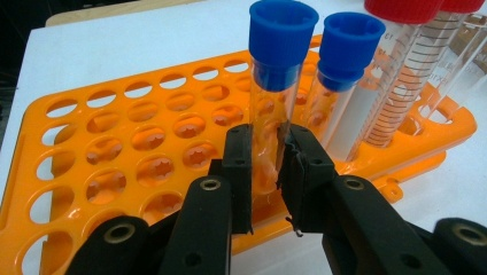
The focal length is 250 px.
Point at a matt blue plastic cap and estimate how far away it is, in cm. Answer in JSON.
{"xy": [354, 31], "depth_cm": 6.6}
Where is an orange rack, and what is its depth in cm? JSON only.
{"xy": [122, 136], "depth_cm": 13.4}
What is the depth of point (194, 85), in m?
0.161
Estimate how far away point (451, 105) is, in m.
0.143
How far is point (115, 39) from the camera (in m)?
0.295
